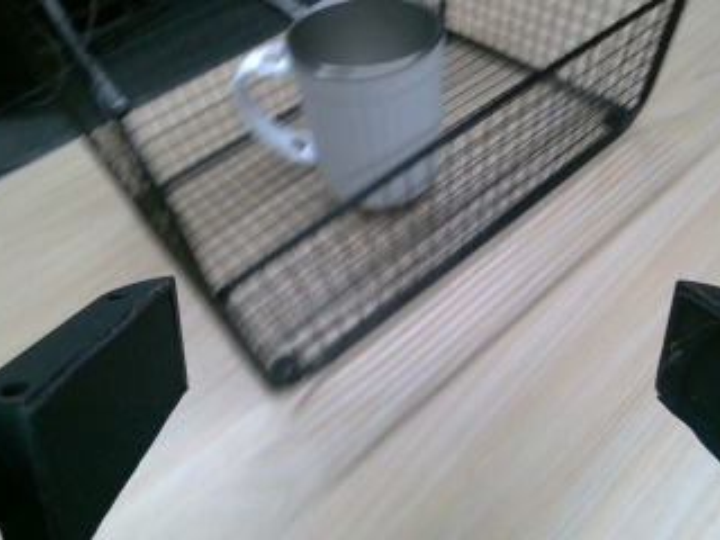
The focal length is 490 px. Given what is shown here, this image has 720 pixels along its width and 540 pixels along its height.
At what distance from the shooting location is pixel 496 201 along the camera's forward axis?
322 millimetres

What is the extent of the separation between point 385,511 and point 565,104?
0.321 m

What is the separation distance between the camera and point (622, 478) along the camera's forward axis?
0.215 metres

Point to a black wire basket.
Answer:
(527, 136)

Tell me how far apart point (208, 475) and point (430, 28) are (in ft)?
0.853

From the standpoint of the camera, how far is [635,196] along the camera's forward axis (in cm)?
31.3

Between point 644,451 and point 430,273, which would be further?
point 430,273

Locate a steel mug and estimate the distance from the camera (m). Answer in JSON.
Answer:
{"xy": [370, 100], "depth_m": 0.252}

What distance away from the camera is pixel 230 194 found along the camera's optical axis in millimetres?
363

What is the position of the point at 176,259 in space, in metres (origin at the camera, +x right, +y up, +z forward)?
(-0.121, 0.007, 0.328)

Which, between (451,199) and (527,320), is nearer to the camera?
(527,320)

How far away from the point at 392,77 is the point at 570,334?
0.540ft

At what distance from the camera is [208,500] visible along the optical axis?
0.235 meters

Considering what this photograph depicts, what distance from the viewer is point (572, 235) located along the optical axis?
0.300 m

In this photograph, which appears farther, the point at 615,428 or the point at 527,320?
the point at 527,320

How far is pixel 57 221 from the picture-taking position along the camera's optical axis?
0.371m

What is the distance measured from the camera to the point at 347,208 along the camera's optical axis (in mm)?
200

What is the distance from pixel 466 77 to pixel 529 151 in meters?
0.107

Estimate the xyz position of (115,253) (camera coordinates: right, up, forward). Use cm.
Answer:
(-16.9, 1.2, 34.4)
